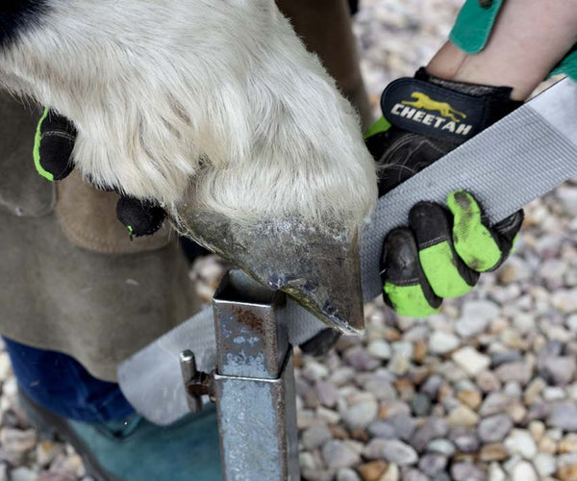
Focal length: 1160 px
| foreground pick, the gray pebble at (390, 451) vs the black and green glove at (431, 224) | the black and green glove |
| the glove cuff depth value | 27.9 inches |
| bigger (the glove cuff or the gray pebble at (390, 451)) | the glove cuff |
